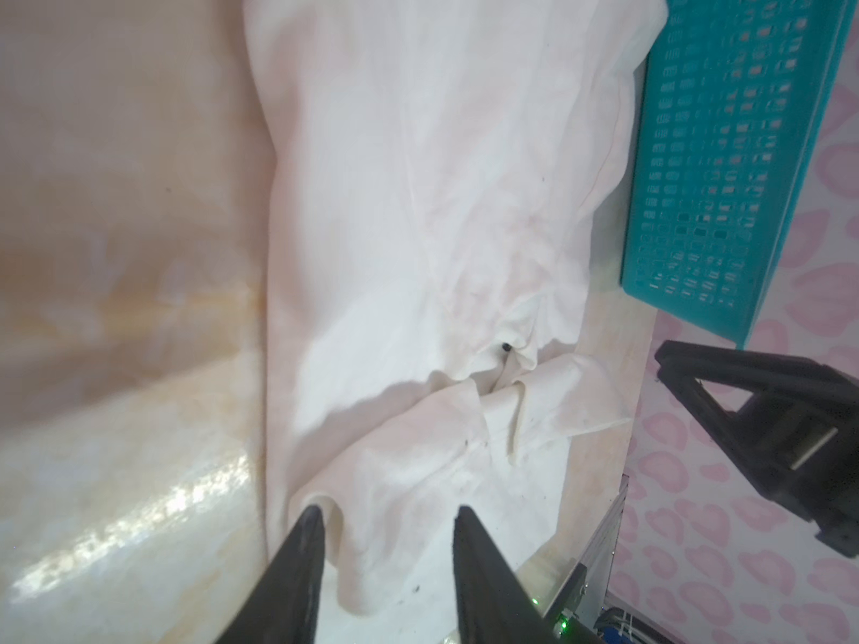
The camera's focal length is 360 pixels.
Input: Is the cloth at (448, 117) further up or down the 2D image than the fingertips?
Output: up
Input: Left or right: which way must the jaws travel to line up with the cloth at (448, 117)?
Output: right
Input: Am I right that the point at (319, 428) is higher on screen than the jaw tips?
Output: yes
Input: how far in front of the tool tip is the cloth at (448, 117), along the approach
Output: 10 centimeters
